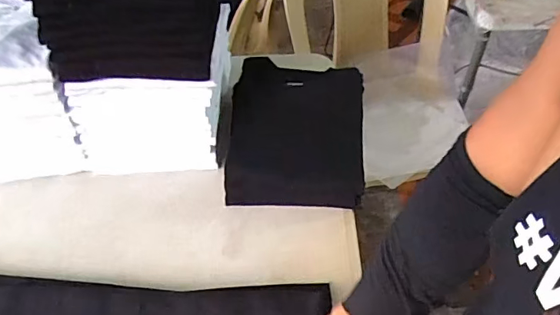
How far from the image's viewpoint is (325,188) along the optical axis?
0.717 m

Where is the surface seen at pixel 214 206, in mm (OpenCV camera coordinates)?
(-102, 76, 732)

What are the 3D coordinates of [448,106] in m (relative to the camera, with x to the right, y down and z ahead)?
(0.462, -0.141, 1.294)

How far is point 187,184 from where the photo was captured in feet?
2.517

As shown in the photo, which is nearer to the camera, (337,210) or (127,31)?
(127,31)

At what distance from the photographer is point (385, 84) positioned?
1.406 metres

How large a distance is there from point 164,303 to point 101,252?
0.472 feet

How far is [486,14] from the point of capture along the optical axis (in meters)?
1.052

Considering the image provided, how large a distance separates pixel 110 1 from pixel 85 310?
0.382m

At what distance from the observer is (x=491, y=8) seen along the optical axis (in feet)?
3.429

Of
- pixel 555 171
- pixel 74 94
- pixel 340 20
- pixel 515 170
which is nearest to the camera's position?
pixel 555 171

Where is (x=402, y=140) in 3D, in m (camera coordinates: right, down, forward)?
(0.321, -0.043, 1.234)

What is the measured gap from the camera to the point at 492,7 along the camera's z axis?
3.430 feet

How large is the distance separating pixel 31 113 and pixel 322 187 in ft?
1.433

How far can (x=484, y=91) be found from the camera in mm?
1734

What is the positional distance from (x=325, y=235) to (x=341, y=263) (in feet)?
0.174

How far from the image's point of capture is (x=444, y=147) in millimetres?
1207

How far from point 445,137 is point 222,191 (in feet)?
2.388

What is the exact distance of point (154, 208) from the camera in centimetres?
73.2

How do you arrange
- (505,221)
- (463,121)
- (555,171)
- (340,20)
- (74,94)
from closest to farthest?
(555,171) < (505,221) < (74,94) < (463,121) < (340,20)

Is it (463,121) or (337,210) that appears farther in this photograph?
(463,121)

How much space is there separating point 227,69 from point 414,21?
1.650m

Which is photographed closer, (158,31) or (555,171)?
(555,171)
